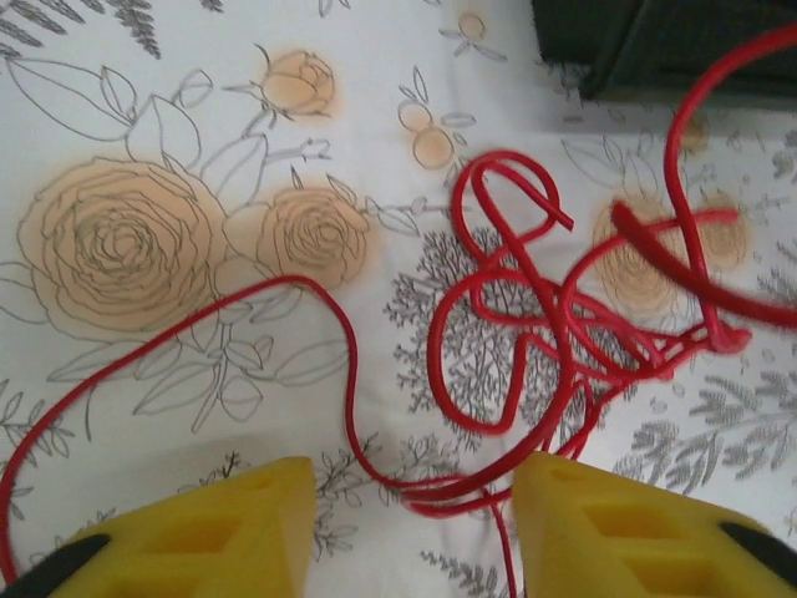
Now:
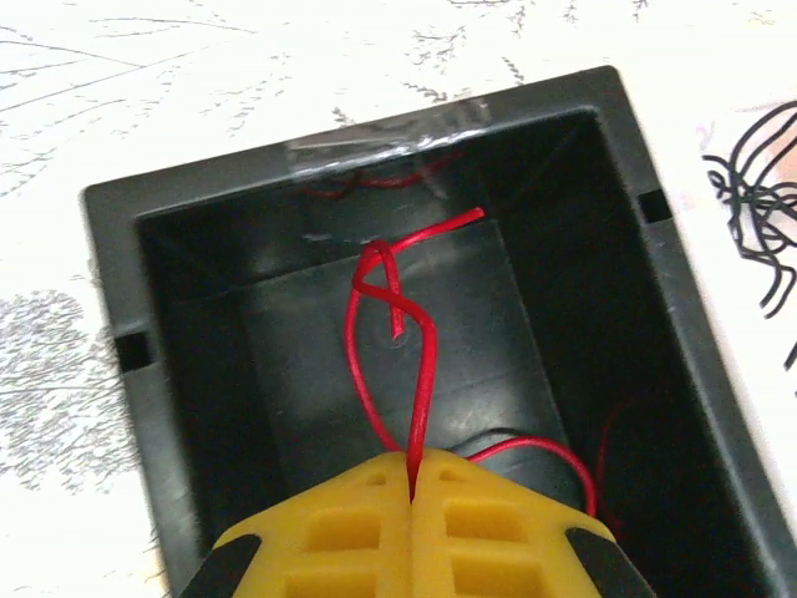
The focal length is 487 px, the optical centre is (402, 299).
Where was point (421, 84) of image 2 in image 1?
out of view
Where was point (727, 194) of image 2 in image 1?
out of view
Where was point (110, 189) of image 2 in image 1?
out of view
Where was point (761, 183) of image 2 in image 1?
out of view
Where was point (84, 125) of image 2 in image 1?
out of view
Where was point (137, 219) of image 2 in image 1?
out of view
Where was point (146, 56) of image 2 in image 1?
out of view
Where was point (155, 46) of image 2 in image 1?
out of view
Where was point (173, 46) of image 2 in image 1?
out of view
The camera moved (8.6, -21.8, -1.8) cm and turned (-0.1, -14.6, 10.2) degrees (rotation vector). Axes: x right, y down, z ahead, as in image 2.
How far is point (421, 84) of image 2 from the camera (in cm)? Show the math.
Same point in image 1: out of view, so can't triangulate
Estimated depth: about 19.0 cm
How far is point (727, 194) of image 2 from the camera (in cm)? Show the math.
Same point in image 1: out of view, so can't triangulate
Estimated depth: about 19.0 cm
